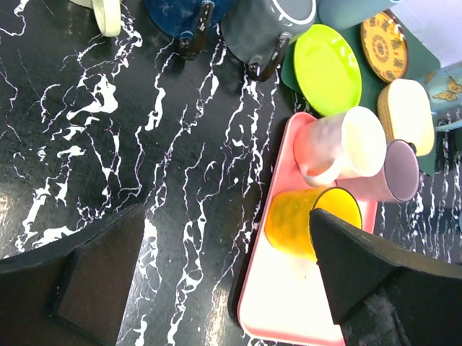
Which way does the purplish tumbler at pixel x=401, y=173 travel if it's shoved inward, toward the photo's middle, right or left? Left.
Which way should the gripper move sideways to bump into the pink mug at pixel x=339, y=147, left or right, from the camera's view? Right.
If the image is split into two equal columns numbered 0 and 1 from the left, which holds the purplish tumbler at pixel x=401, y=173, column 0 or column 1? Column 1.
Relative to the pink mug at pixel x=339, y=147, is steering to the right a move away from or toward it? Toward.
